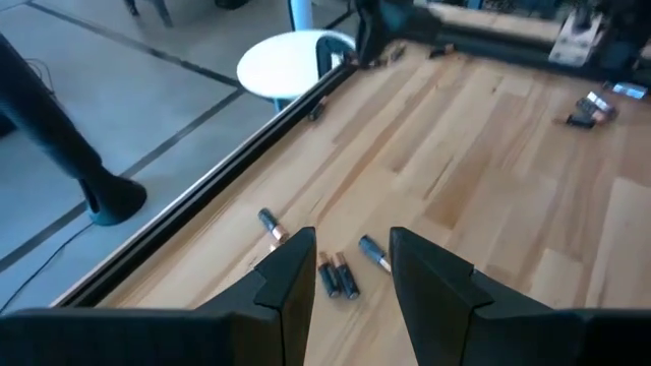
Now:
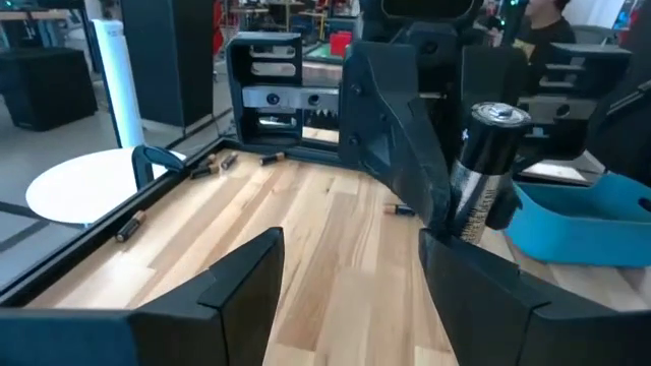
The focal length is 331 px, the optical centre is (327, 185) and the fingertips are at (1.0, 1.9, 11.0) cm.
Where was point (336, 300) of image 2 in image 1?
[479, 195]
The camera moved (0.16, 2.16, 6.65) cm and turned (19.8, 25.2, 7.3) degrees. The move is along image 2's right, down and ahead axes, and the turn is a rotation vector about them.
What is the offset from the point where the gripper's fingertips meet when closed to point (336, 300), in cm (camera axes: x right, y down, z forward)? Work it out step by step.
In image 1: (479, 195)
Lens distortion: small
Corrected for the turn = (479, 195) rotated by (-19.8, -25.2, -7.3) degrees = (335, 300)
Parallax in x = 335 - 336 = -1 px, too small to triangulate
Depth: about 34.4 cm
Right of the camera = (x - centre x) * depth / focal length = (336 - 327) * 34.4 / 331 = 0.9 cm
Down from the camera = (y - centre y) * depth / focal length = (300 - 185) * 34.4 / 331 = 12.0 cm
From the fingertips = (right, down, depth) - fingertips = (0.9, 12.0, 34.4) - (1.0, 1.9, 11.0) = (-0.1, 10.1, 23.4) cm
Between the fingers? no
